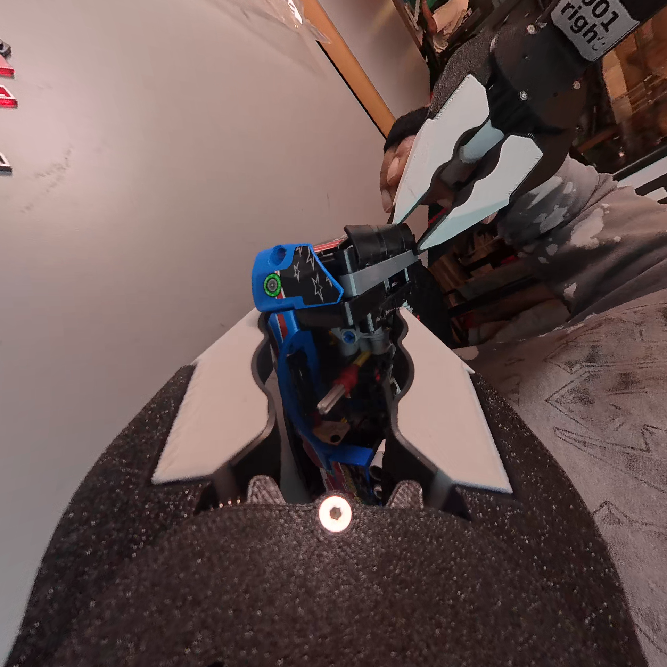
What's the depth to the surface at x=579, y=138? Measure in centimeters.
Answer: The depth is 457.8 centimeters.
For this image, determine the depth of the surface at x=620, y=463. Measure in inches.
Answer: Roughly 7.3 inches.
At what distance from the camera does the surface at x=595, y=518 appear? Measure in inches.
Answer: Somewhere near 7.0 inches.
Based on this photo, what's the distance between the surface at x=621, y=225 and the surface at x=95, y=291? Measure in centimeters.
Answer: 48.5 centimeters
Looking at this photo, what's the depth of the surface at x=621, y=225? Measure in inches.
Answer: Its depth is about 12.4 inches.
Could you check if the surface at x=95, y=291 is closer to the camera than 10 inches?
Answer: Yes.
